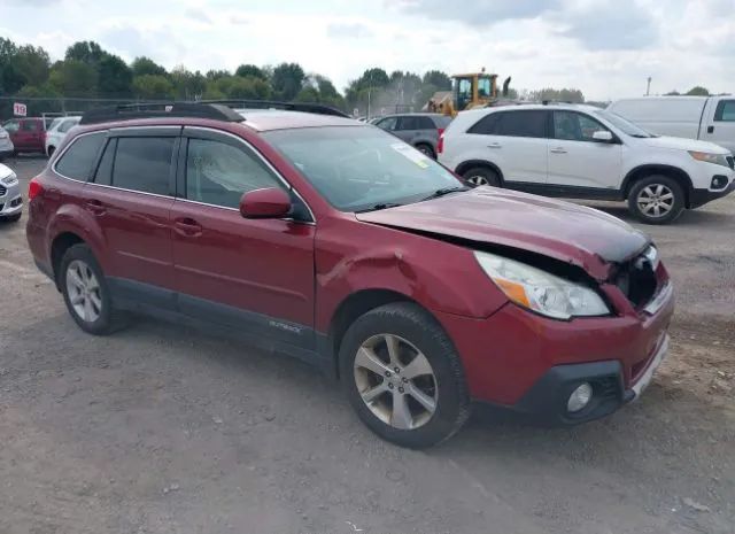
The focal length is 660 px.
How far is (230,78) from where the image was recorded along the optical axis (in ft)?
175

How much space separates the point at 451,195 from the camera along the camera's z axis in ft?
13.5

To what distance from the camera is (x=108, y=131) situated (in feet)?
16.2

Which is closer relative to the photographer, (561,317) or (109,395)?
(561,317)

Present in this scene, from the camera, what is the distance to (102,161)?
4883 mm

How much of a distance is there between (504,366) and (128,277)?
2895 millimetres

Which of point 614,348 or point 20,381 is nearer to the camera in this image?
point 614,348

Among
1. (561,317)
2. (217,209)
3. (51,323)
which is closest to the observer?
(561,317)

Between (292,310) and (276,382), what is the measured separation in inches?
28.5

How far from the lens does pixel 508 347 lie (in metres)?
2.91

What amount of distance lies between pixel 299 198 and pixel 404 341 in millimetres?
1021

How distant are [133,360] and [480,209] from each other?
2656 millimetres

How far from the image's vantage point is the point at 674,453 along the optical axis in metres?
3.29

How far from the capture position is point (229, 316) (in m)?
4.03

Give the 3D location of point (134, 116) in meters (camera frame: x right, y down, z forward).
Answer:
(-1.72, -1.11, 4.86)

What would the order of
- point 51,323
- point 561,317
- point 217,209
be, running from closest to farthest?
1. point 561,317
2. point 217,209
3. point 51,323

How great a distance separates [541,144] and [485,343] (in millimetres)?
7835

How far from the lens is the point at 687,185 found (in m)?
9.26

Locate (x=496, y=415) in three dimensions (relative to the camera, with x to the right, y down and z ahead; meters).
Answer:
(0.60, 0.69, 3.06)

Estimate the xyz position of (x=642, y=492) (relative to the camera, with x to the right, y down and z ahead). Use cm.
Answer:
(126, 103, 300)

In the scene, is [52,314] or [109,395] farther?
[52,314]

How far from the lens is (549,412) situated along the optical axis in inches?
116

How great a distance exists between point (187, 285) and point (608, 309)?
2.57m
